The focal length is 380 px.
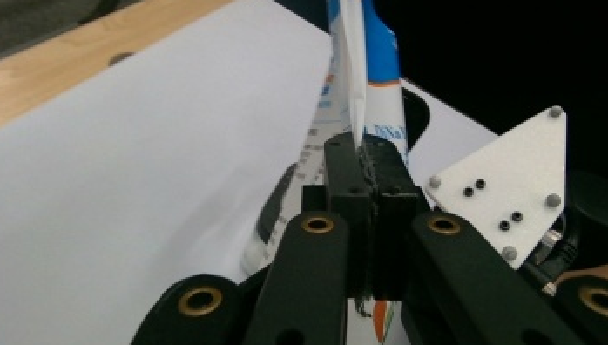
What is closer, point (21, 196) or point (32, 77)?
point (21, 196)

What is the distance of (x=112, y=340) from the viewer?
262mm

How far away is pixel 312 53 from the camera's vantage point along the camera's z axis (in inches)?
20.73

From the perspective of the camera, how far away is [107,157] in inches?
13.40

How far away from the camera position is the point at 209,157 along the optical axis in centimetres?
37.2

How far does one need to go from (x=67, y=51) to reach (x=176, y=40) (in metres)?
0.117

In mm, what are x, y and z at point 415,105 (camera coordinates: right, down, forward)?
(78, -47, 259)

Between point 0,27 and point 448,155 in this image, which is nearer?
point 448,155

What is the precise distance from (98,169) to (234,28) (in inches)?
10.70

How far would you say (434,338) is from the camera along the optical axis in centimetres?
7.1

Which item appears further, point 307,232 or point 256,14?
point 256,14

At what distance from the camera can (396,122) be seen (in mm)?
132

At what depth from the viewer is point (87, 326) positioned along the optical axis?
263 millimetres

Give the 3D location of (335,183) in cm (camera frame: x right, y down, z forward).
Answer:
(0.7, 0.3, 8.7)

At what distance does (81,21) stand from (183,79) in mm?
1214

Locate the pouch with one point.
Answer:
(368,82)

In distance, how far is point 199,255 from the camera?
313mm

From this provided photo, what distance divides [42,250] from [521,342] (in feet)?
1.053
